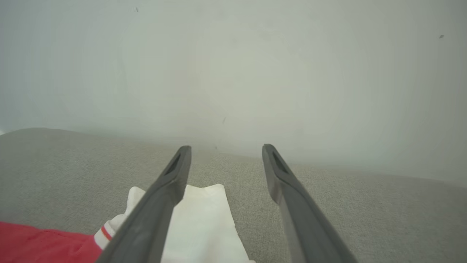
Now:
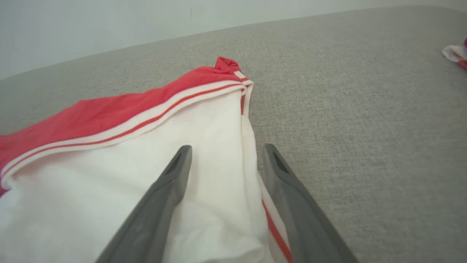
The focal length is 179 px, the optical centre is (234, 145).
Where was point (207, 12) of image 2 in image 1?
[245, 125]
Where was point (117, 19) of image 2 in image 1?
[164, 109]
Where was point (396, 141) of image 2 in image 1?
out of view
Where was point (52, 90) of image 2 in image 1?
[65, 211]
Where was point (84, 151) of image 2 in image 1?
out of view
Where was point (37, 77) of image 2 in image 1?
[62, 174]
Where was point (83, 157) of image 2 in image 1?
out of view
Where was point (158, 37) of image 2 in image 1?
[195, 131]
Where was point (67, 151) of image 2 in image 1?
out of view
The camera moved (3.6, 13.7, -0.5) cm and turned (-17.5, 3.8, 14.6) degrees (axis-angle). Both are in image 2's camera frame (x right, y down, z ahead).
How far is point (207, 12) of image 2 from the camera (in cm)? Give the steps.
Match in image 1: (245, 125)
Lens distortion: small
Corrected for the turn = (245, 125) rotated by (17.5, -3.8, -14.6) degrees = (220, 66)
Disparity in y = 66 - 12 = 54 px
Pixels from centre = 66 - 145 = -79 px
Depth = (focal length * move down - pixels from centre * move ahead) / disparity = (179 * 13.7 - (-79) * (-0.5)) / 54 = (2452.3 - 39.5) / 54 = 2412.8 / 54 = 44.7 cm
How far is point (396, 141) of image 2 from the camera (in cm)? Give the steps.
Match in image 1: out of view, so can't triangulate
Depth by eye: about 11.0 cm
